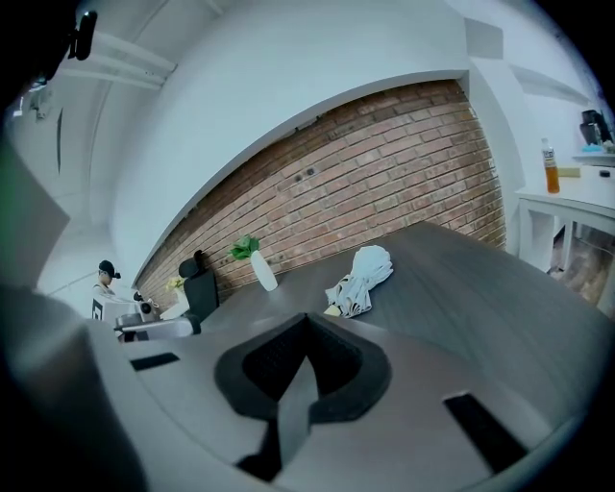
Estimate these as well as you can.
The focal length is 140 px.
the camera and the umbrella at 361,280 less than 0.8 metres apart?
=> Yes
Checking: how far is point 377,275 from my camera right now?
=> 0.361 metres
Depth of point 292,126 from the viewer?
=> 0.581 metres
